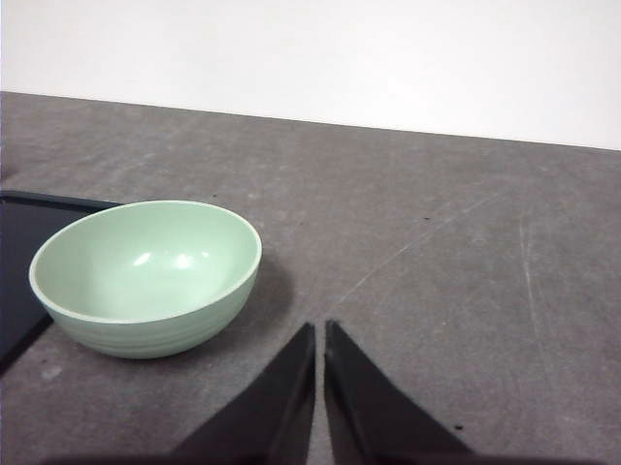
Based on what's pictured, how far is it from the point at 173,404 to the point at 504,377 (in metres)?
0.204

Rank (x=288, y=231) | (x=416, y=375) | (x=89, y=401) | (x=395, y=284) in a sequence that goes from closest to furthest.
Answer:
(x=89, y=401), (x=416, y=375), (x=395, y=284), (x=288, y=231)

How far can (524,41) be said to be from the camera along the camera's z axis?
24.60 inches

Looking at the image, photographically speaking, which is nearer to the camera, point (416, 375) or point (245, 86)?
point (416, 375)

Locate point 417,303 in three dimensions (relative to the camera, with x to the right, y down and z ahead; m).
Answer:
(0.076, 0.056, 0.340)

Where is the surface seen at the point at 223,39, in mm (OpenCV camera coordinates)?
(-144, -290, 665)

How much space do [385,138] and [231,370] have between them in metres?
0.487

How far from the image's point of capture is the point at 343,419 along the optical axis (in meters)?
0.086

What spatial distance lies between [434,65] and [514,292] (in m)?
0.417

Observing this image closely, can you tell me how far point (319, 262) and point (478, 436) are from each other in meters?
0.182

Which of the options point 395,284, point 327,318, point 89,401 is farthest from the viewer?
point 395,284

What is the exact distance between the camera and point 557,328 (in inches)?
12.81

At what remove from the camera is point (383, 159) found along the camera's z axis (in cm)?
59.5

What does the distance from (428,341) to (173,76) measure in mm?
596

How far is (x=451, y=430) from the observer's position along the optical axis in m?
0.247

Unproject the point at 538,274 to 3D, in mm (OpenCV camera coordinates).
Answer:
(190, 38, 383)

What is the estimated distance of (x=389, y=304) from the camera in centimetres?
33.6

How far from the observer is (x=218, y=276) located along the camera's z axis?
333mm

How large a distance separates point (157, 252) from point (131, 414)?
0.443 ft

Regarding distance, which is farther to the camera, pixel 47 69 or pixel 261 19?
pixel 47 69

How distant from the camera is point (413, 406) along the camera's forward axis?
0.081m

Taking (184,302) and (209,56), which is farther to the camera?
(209,56)

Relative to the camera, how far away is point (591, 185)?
0.566 m
